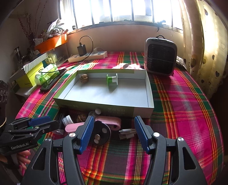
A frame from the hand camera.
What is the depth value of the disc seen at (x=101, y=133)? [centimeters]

Roughly 13.8 centimeters.

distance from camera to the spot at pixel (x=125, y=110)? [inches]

Looks like 6.3 inches.

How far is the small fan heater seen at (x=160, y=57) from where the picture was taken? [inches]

Approximately 9.3 inches.

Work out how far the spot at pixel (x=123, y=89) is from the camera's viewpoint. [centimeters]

24.4 centimeters, roughly.

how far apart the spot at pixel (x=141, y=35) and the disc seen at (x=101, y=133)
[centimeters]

My estimate is 59.1 centimeters.

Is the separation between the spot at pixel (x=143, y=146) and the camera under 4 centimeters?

No

